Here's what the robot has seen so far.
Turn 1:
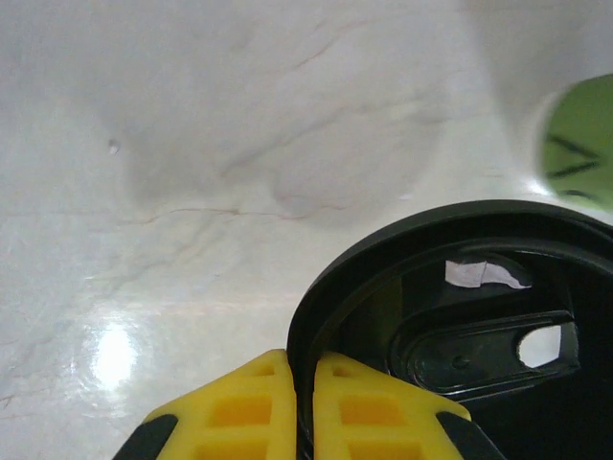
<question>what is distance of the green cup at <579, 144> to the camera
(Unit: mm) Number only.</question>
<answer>176</answer>
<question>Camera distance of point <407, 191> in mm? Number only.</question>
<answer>194</answer>
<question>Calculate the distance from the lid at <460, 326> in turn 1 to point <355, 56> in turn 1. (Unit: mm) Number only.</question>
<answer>127</answer>
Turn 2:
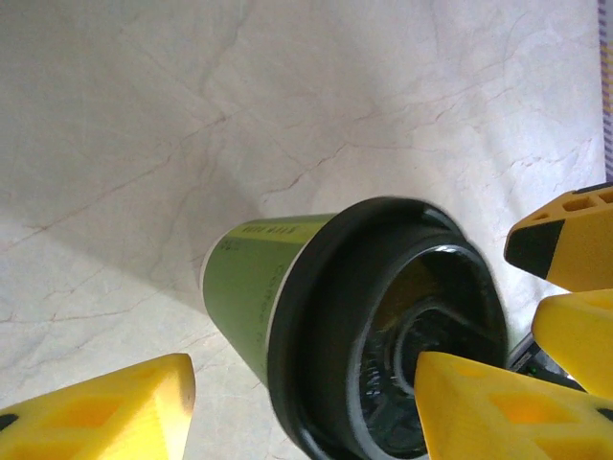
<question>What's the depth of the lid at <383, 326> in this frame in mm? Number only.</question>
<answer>98</answer>
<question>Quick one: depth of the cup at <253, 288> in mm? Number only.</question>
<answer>125</answer>
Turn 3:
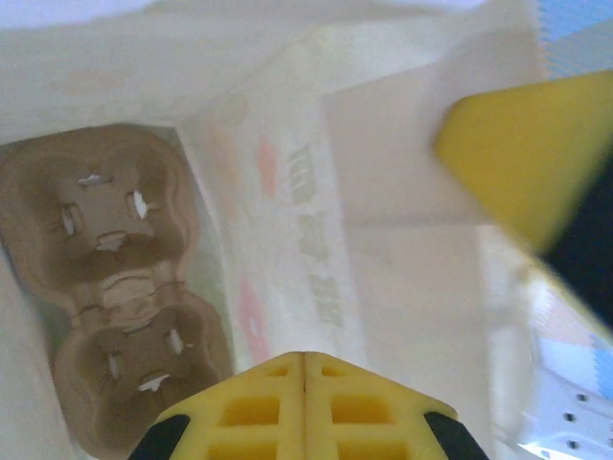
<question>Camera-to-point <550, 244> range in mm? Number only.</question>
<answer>66</answer>
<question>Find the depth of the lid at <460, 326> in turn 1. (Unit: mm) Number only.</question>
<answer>101</answer>
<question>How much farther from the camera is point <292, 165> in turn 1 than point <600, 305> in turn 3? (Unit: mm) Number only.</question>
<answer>108</answer>
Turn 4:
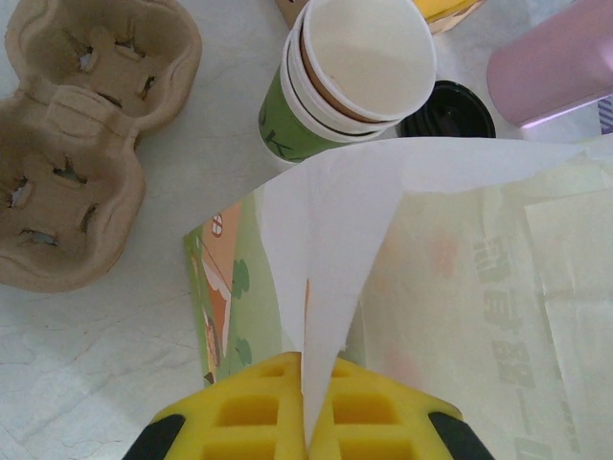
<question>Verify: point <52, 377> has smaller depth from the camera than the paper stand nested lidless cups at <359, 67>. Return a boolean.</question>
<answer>False</answer>
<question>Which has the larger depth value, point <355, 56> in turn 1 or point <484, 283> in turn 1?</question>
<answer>point <355, 56> in turn 1</answer>
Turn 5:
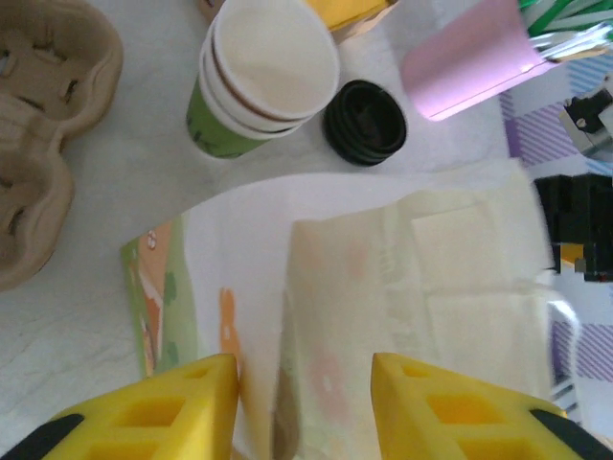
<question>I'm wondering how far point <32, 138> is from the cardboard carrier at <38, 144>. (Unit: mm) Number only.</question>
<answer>5</answer>
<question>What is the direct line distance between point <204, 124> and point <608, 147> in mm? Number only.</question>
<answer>282</answer>
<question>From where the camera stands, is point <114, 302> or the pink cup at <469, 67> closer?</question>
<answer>point <114, 302></answer>
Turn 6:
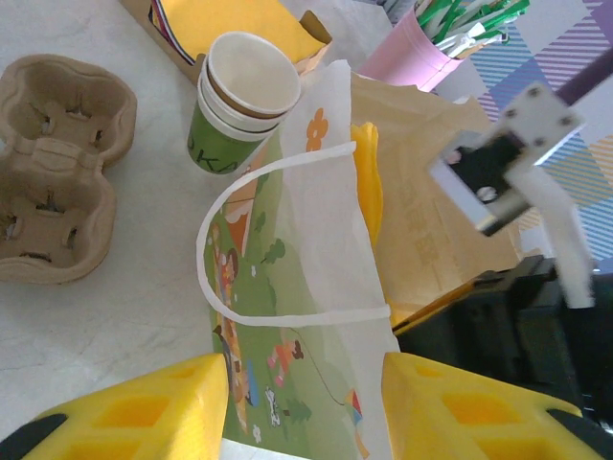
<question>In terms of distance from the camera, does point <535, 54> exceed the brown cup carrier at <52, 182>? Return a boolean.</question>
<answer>True</answer>
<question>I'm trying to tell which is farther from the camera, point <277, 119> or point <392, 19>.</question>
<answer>point <392, 19></answer>
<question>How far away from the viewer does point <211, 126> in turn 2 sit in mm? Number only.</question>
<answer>191</answer>
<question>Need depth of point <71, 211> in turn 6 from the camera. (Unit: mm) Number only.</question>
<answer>338</answer>
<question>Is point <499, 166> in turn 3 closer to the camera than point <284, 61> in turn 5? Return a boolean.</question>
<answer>True</answer>
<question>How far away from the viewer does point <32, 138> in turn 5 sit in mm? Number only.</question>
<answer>245</answer>
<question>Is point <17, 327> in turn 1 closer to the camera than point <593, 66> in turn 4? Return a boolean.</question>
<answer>True</answer>
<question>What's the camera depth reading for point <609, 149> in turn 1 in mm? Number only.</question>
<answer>163</answer>
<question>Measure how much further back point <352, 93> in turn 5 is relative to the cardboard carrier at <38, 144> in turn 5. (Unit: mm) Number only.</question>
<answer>158</answer>
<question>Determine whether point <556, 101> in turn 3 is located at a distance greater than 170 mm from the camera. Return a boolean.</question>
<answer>False</answer>
